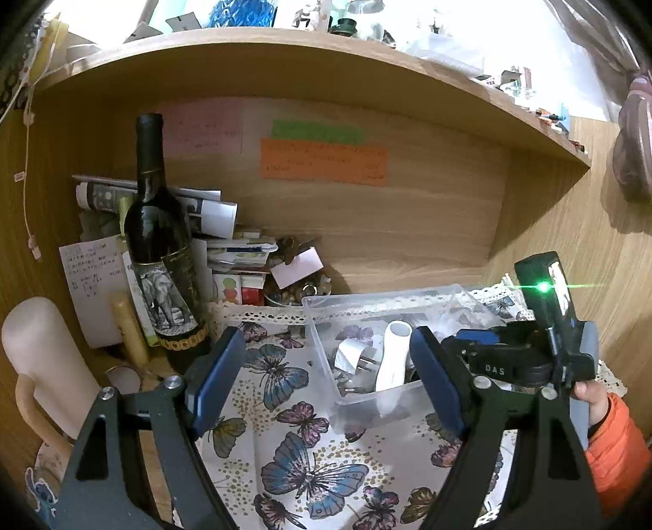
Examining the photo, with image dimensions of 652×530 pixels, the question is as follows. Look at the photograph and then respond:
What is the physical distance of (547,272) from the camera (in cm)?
14.1

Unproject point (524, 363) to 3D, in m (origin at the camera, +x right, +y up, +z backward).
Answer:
(0.156, -0.078, -0.145)

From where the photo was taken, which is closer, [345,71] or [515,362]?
[515,362]

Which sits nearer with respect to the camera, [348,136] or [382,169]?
[348,136]

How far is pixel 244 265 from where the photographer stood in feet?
1.001

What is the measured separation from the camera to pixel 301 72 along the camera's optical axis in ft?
0.641

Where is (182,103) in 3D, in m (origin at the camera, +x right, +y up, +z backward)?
(-0.218, 0.243, -0.285)

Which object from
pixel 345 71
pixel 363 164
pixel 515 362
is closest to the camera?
pixel 515 362

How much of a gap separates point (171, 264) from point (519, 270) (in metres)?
0.303

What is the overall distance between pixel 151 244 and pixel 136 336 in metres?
0.143

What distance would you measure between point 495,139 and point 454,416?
511mm

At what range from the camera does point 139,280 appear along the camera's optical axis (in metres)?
0.202

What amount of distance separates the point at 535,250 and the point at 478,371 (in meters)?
0.385

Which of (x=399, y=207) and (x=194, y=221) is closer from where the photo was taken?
(x=194, y=221)

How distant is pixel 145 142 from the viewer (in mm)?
165

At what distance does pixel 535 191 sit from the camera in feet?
1.249

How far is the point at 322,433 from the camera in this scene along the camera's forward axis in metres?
0.218

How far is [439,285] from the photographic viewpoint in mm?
539

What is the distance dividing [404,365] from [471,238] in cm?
36.7

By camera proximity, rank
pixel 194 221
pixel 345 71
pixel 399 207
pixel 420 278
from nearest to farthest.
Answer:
1. pixel 345 71
2. pixel 194 221
3. pixel 399 207
4. pixel 420 278

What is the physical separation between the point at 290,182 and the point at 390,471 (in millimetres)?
401

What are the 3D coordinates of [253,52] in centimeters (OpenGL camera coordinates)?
(-5.7, 16.3, -14.1)

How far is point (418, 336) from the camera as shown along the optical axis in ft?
0.343
